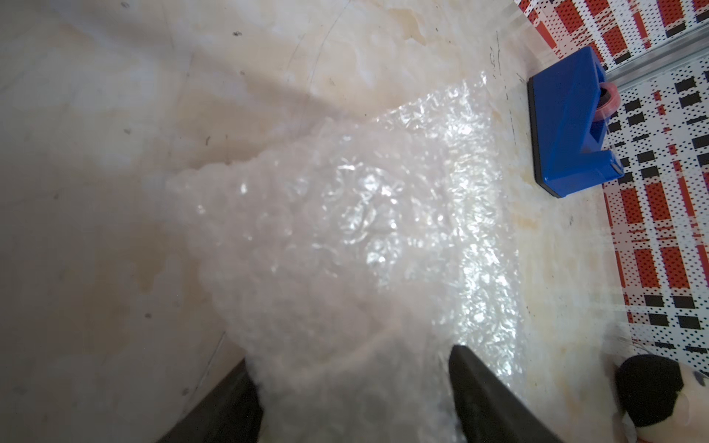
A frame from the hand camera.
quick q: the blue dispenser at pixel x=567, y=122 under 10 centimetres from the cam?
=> no
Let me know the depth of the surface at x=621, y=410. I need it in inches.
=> 13.1 inches
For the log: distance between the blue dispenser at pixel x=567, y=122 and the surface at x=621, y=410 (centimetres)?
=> 36.7 centimetres
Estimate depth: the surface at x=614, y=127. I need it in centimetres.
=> 54.0 centimetres
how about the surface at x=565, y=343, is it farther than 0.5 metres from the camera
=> no
